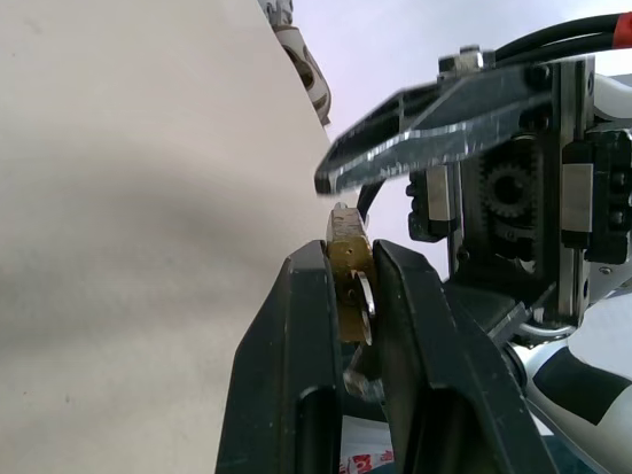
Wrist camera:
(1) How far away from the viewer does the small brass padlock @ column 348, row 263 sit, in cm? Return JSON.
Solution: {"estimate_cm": 9.5}
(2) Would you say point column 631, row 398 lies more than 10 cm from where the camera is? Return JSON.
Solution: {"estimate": true}
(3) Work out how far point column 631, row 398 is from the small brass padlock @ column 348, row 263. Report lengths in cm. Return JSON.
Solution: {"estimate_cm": 31.9}
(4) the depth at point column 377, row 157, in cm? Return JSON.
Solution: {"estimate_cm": 10.1}
